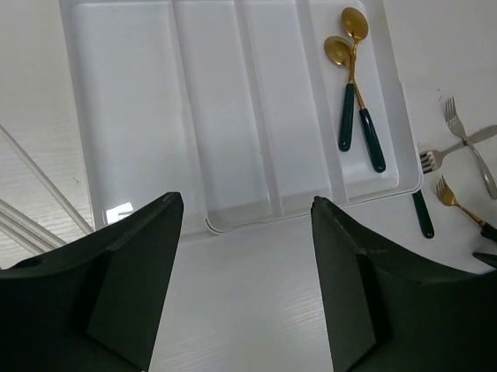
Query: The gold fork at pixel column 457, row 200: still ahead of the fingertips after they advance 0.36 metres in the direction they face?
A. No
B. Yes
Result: A
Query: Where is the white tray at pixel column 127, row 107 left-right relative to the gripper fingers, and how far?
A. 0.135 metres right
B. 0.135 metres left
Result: B
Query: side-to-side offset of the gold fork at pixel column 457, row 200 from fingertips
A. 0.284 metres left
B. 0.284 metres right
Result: B
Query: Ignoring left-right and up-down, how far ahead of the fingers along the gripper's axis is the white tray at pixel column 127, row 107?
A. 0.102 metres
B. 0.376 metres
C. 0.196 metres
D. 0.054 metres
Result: C
